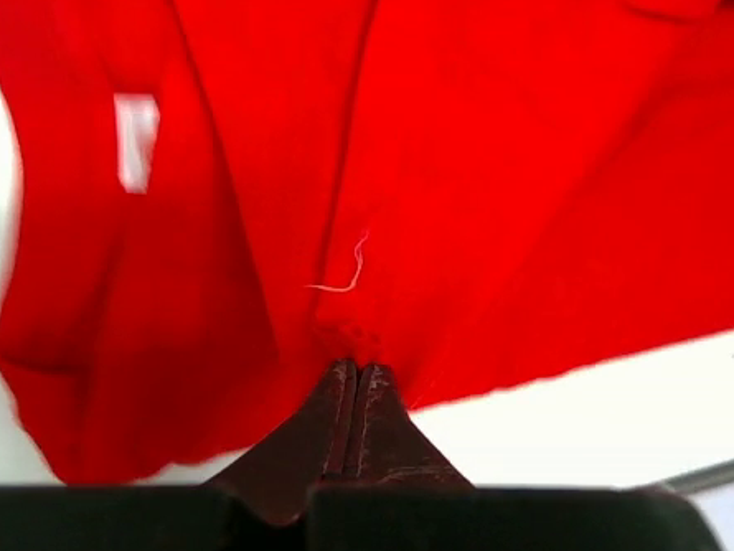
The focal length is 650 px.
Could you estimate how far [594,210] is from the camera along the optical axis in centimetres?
27.0

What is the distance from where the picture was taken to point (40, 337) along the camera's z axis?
0.676 ft

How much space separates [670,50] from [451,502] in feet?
0.863

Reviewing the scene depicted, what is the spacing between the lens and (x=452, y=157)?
23.5cm

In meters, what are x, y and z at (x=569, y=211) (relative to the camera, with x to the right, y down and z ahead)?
(0.083, -0.026, 0.264)

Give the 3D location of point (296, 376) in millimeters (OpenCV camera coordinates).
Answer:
(-26, 38, 240)

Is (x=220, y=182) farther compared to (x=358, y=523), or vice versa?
(x=220, y=182)

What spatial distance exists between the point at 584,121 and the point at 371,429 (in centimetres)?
18.7

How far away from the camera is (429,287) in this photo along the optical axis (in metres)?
0.244

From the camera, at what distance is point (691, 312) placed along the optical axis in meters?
0.304

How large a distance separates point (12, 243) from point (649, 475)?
0.311 m

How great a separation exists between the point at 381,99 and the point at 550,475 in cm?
19.6

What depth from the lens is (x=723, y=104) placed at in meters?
0.275

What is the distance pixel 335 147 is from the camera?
0.729 ft

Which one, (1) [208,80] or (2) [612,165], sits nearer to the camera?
(1) [208,80]

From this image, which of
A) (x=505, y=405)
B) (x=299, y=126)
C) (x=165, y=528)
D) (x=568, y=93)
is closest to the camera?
(x=165, y=528)

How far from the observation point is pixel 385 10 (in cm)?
21.5
